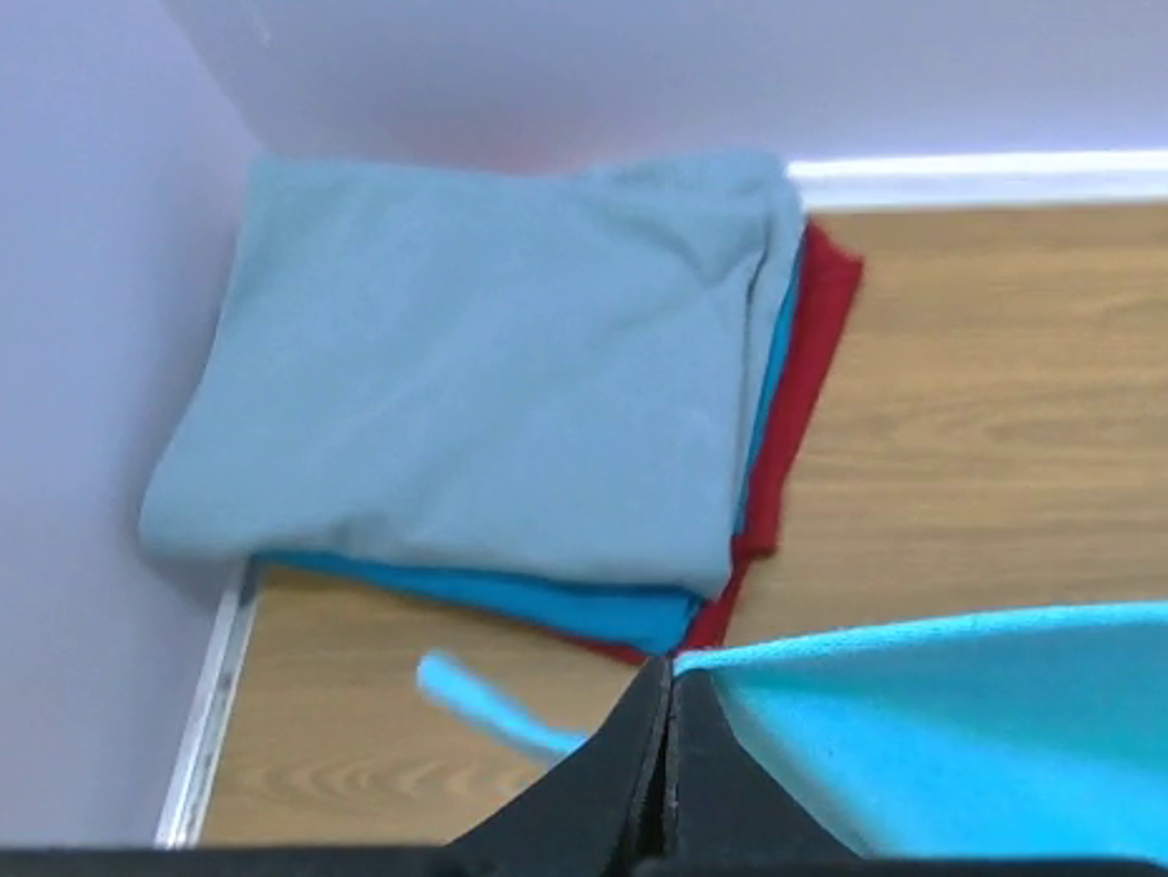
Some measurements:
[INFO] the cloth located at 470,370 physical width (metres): 0.266
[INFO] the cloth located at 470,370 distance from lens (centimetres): 44.0
